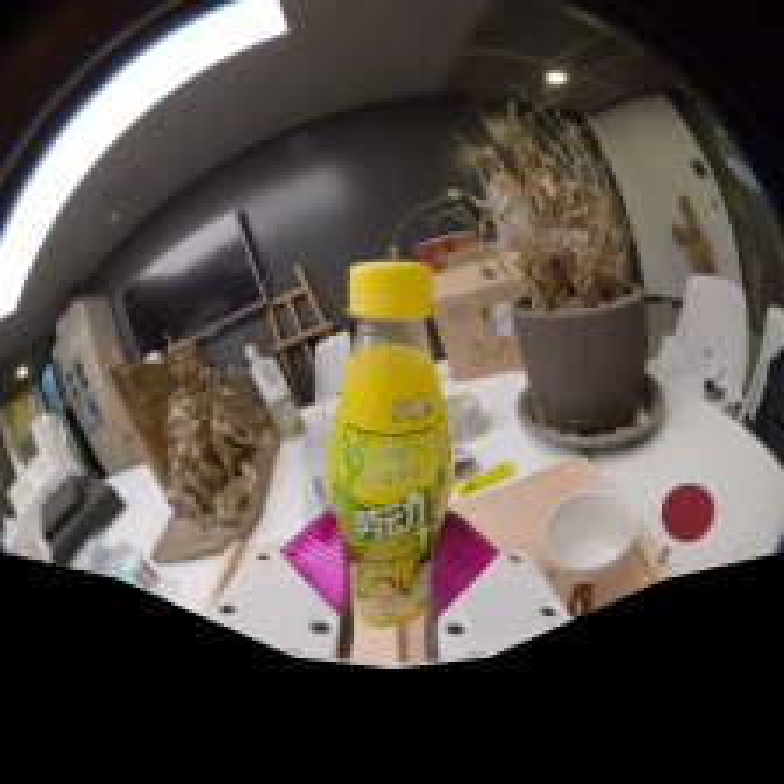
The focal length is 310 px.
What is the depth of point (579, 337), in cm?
32.0
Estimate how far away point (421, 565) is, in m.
0.122
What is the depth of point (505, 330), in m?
0.663
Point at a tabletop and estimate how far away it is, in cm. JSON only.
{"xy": [495, 442], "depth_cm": 49.2}
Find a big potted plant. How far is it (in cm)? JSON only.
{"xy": [572, 253], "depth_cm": 34.6}
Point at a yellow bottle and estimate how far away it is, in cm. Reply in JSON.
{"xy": [390, 449], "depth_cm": 9.8}
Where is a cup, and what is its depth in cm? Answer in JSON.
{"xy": [589, 540], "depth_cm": 23.8}
